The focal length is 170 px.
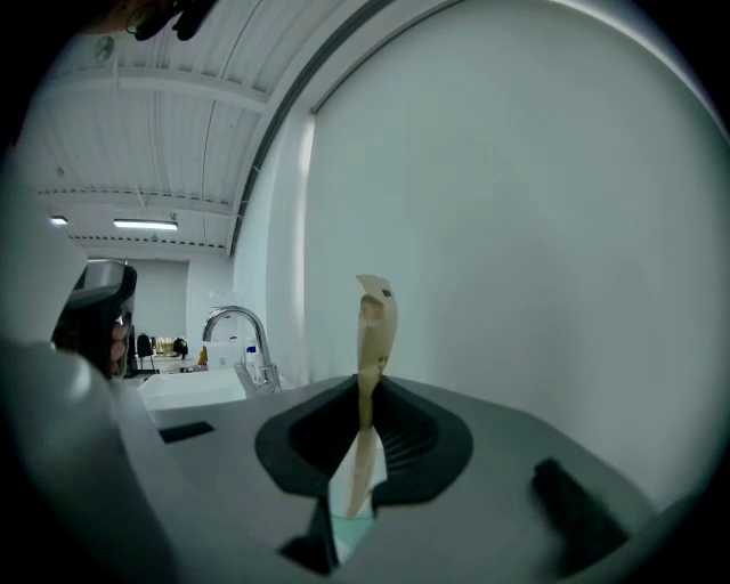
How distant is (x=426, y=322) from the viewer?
0.332 m

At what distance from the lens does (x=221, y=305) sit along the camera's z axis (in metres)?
1.240

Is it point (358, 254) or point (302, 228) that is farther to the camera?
point (302, 228)

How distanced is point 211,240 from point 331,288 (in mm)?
4230

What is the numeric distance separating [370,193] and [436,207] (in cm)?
22.5

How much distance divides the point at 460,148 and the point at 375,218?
10.38 inches

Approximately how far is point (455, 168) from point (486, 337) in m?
0.334

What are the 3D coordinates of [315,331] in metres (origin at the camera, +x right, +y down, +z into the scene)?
(-0.198, 0.158, 0.644)

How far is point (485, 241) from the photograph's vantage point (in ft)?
0.841

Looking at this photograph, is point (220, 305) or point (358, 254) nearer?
point (358, 254)

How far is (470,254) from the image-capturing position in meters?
0.275

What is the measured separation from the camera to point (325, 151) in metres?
0.700

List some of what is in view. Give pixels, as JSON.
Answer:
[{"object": "packet", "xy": [373, 332]}]

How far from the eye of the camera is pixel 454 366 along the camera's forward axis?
283 mm

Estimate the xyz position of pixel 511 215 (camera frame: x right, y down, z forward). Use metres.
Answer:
(0.241, -0.126, 0.222)

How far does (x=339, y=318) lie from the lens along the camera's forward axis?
53.7 centimetres

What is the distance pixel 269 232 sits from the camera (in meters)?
0.666

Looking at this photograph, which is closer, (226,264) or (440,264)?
(440,264)
